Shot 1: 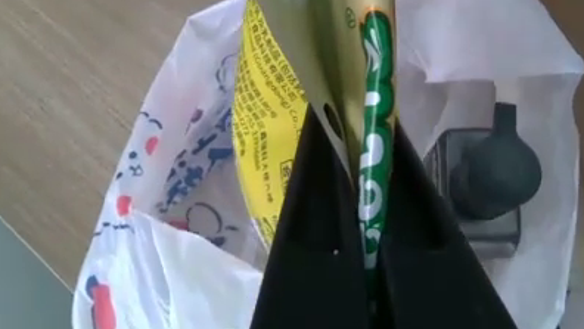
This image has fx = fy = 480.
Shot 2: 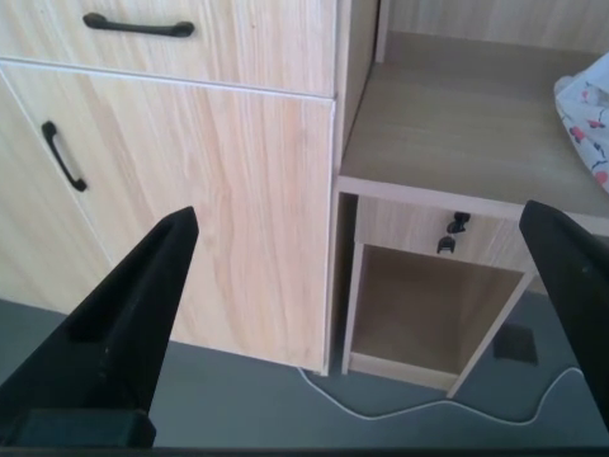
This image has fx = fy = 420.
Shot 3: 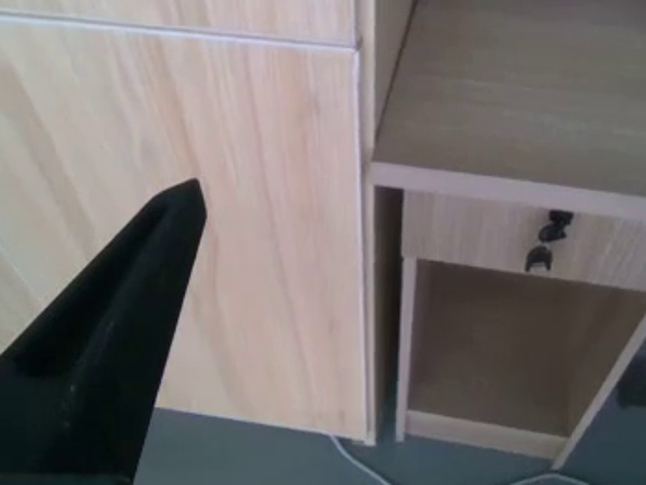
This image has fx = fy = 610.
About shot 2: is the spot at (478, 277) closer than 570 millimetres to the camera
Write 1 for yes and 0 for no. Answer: 0
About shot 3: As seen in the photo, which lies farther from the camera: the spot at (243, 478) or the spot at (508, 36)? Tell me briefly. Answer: The spot at (243, 478) is the farther one.
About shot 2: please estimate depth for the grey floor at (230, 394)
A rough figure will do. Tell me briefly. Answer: Around 1017 millimetres.
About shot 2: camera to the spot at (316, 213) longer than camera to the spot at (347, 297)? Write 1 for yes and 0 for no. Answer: 0
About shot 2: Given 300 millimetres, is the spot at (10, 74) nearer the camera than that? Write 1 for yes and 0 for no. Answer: 0
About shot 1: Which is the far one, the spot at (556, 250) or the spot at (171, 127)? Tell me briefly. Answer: The spot at (171, 127) sits farther back.
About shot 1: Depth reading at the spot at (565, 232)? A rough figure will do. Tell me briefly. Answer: The spot at (565, 232) sits about 225 millimetres away.
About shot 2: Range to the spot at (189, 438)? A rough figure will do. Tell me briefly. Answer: Around 954 millimetres.
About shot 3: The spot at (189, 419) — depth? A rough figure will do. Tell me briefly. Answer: Approximately 1087 millimetres.
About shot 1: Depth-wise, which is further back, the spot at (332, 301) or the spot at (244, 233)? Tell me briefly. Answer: The spot at (244, 233) is further.
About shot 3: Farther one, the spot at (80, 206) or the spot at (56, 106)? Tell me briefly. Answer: The spot at (80, 206) is more distant.
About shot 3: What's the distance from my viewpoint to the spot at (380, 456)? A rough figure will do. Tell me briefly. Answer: The depth is 1024 millimetres.
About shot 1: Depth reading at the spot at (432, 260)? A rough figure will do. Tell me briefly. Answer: Roughly 74 millimetres from the viewpoint.
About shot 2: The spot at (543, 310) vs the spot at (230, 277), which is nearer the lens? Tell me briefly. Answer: Looks like the spot at (230, 277).
